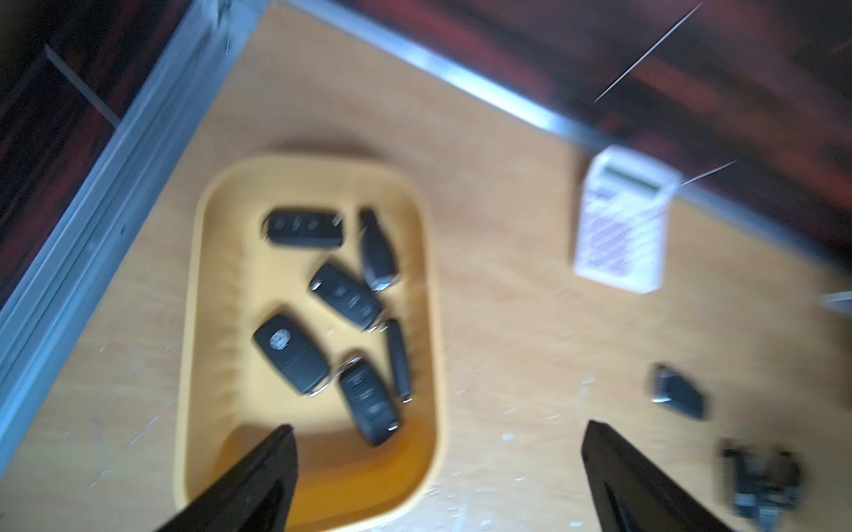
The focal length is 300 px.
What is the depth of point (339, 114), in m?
0.34
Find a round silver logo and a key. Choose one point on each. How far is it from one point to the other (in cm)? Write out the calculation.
Round silver logo: at (279, 338), depth: about 24.7 cm
Key: at (297, 228), depth: about 27.4 cm
Difference across the image: about 9.0 cm
Depth difference = 27.4 - 24.7 = 2.7 cm
Distance = sqrt(difference across the image^2 + depth difference^2) = sqrt(9.0^2 + 2.7^2) = 9.4 cm
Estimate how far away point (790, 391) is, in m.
0.46
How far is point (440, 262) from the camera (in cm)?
32.8
